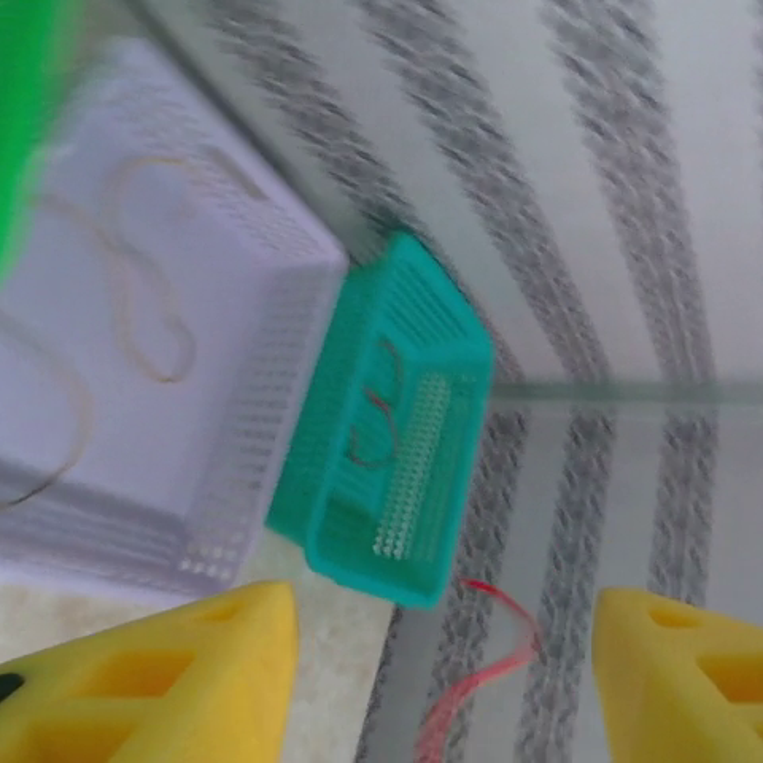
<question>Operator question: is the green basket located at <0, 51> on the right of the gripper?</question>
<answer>No.</answer>
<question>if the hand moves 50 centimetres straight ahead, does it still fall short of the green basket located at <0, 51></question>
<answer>No.</answer>
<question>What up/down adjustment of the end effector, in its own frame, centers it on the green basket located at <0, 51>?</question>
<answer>8.8 centimetres up.</answer>
